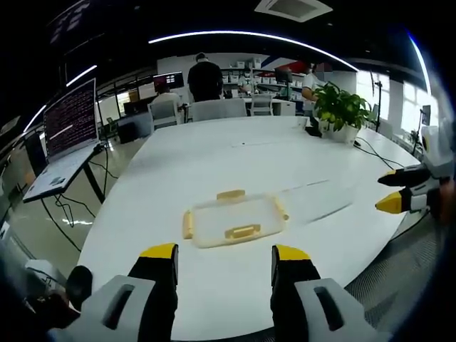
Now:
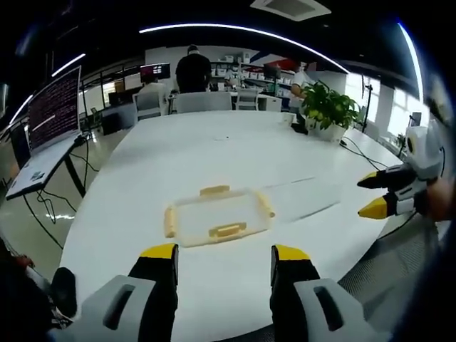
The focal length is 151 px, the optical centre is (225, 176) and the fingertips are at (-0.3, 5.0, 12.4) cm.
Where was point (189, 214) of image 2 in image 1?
[206, 218]
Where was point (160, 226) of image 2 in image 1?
[179, 228]
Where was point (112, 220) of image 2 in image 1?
[131, 224]
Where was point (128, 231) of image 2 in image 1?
[147, 234]
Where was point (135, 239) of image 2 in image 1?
[153, 241]
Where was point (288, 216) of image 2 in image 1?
[303, 219]
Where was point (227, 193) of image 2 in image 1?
[243, 197]
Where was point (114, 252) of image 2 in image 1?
[132, 253]
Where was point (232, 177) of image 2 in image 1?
[248, 181]
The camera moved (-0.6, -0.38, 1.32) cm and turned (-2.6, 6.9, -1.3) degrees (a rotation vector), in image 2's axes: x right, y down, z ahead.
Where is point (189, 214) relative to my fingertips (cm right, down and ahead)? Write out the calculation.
In image 1: (206, 218)
Lens distortion: small
Corrected for the turn = (206, 218) rotated by (2.6, -6.9, 1.3) degrees = (187, 211)
Shift in y = 211 - 214 = -3 px, too small to triangulate
Depth by eye: about 27.7 cm
Right of the camera: about -6.9 cm
Down from the camera: about 7.4 cm
From the fingertips = (right, down, depth) - fingertips = (-6.9, 7.4, 27.7) - (-0.3, 5.0, 12.4) = (-6.6, 2.4, 15.3) cm
Would the fingertips close on that exact spot? no
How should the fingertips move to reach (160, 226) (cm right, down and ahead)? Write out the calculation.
In image 1: (179, 228)
Lens distortion: too large to triangulate
Depth by eye: about 25.0 cm
Right of the camera: about -12.0 cm
Down from the camera: about 9.2 cm
From the fingertips = (right, down, depth) - fingertips = (-12.0, 9.2, 25.0) - (-0.3, 5.0, 12.4) = (-11.7, 4.2, 12.6) cm
Would the fingertips close on that exact spot? no
